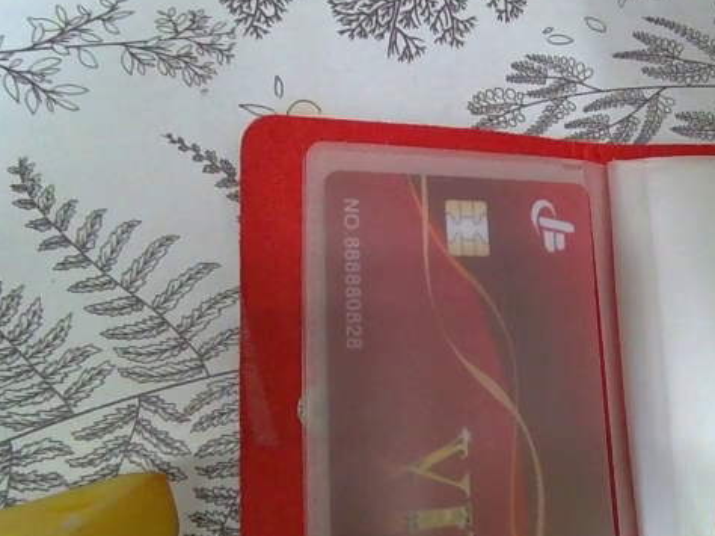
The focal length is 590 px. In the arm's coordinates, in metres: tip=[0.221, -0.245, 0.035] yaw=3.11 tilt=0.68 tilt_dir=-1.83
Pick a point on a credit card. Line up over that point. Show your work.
Credit card: pixel (462, 418)
Where the gripper would land: (437, 488)
Offset right in the image ≈ 0.005 m
Offset up in the image ≈ 0.012 m
Image right, in the arm's axes = (cos(yaw), sin(yaw)) = (cos(3.11), sin(3.11)) = (-1.000, 0.032)
Image up, in the arm's axes = (-sin(yaw), cos(yaw)) = (-0.032, -1.000)
Move = offset right × image right + offset up × image up = 0.005 × (-1.000, 0.032) + 0.012 × (-0.032, -1.000) = (-0.005, -0.012) m
Target = tip + move = (0.221, -0.245) + (-0.005, -0.012) = (0.216, -0.257) m
Length of the move = √((-0.005)² + (-0.012)²) = 0.013 m
Lined up already (within 0.02 m)? 0.013 < 0.02, so yes
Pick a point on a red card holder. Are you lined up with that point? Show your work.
Red card holder: pixel (273, 373)
Where the gripper would land: (437, 488)
Offset right in the image ≈ -0.029 m
Offset up in the image ≈ 0.020 m
Image right, in the arm's axes = (cos(yaw), sin(yaw)) = (cos(3.11), sin(3.11)) = (-1.000, 0.032)
Image up, in the arm's axes = (-sin(yaw), cos(yaw)) = (-0.032, -1.000)
Move = offset right × image right + offset up × image up = -0.029 × (-1.000, 0.032) + 0.020 × (-0.032, -1.000) = (0.028, -0.021) m
Target = tip + move = (0.221, -0.245) + (0.028, -0.021) = (0.249, -0.266) m
Length of the move = √(0.028² + (-0.021)²) = 0.035 m
Lined up (within 0.02 m)? 0.035 ≥ 0.02, so no
